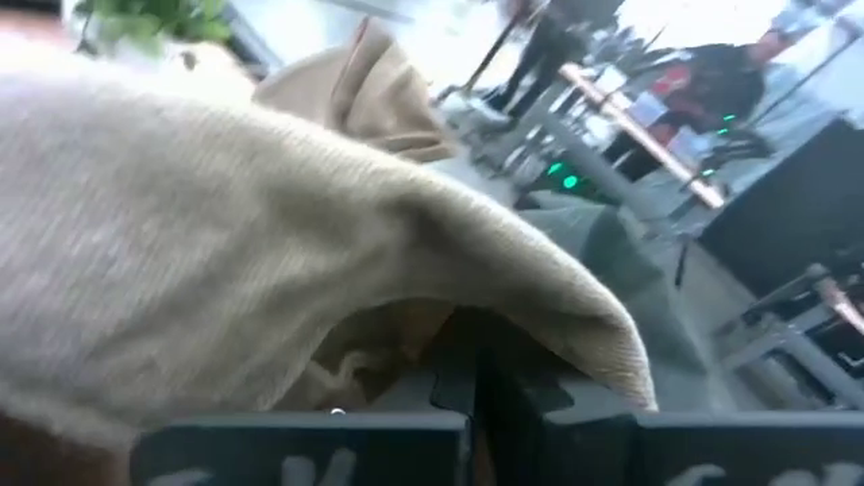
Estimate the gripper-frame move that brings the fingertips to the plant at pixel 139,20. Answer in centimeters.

left 26.6 cm, up 10.6 cm and forward 32.4 cm

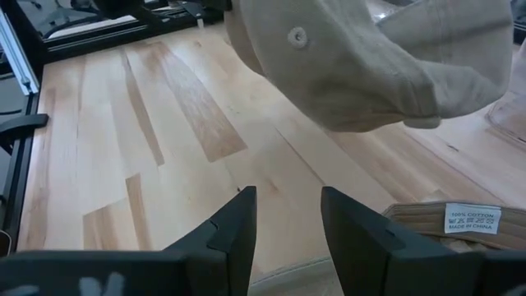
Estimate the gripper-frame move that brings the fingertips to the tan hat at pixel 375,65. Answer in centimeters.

right 4.0 cm, up 4.9 cm and forward 3.0 cm

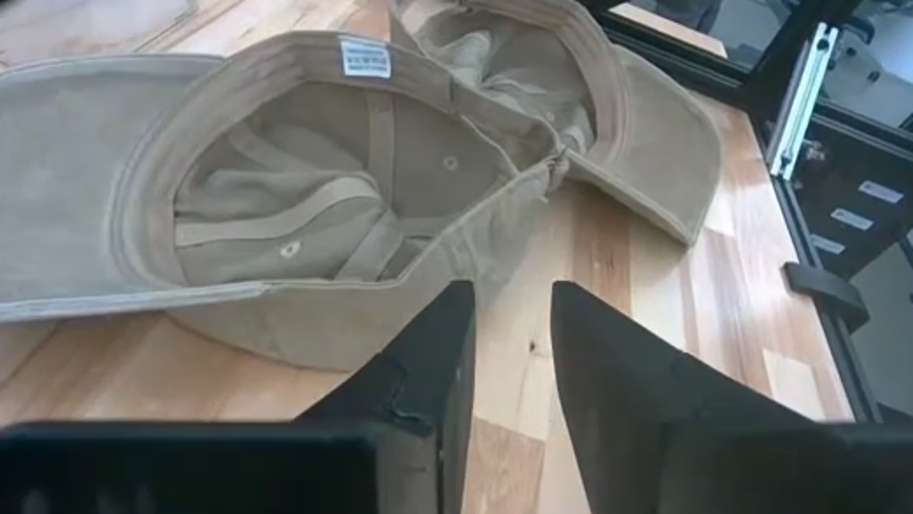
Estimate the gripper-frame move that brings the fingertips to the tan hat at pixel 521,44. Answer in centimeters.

right 3.6 cm, up 2.4 cm and forward 40.2 cm

